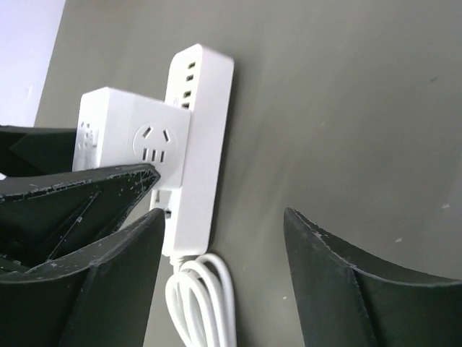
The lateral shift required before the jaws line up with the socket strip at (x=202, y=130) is 0.017 m left.
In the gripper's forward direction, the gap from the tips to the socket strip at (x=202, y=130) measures 0.079 m.
